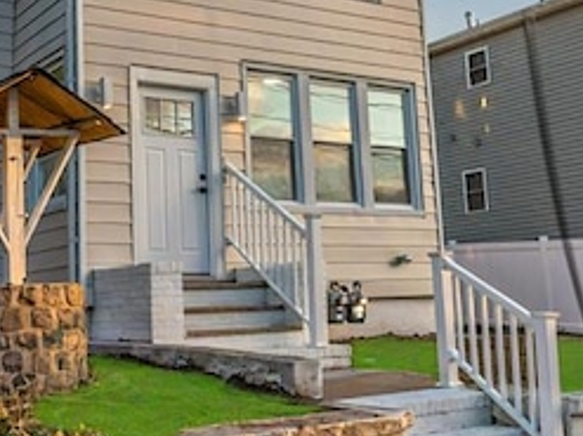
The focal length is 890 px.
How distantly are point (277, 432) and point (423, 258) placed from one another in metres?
6.39

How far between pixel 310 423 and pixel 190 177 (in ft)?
15.1

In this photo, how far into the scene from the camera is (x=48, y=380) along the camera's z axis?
19.0 ft

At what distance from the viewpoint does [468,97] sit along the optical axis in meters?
20.8

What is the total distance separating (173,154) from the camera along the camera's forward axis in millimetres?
8873

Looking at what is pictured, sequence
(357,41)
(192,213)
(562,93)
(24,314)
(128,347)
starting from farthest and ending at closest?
(562,93), (357,41), (192,213), (128,347), (24,314)

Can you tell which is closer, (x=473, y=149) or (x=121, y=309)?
(x=121, y=309)

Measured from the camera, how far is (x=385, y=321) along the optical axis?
33.6ft

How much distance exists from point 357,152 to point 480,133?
10.8m

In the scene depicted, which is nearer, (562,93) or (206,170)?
(206,170)

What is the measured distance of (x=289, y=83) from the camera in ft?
32.6

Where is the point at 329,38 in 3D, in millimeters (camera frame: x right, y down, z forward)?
(422, -2072, 10256)

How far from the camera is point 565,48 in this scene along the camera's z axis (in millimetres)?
18430

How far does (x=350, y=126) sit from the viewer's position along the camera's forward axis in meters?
10.4

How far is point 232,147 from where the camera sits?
9.24 m

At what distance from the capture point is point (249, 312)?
8377 millimetres

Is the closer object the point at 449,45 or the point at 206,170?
the point at 206,170

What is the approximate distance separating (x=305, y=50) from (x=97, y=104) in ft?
9.20

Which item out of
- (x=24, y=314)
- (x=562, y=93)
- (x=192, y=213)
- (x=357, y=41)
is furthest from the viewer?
(x=562, y=93)

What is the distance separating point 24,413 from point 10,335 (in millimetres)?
1611

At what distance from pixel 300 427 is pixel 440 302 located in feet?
7.32

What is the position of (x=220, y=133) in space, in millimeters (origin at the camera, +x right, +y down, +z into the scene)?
(-742, -886, 9172)

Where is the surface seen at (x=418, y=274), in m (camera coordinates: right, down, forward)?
(1.43, 0.64, 10.56)
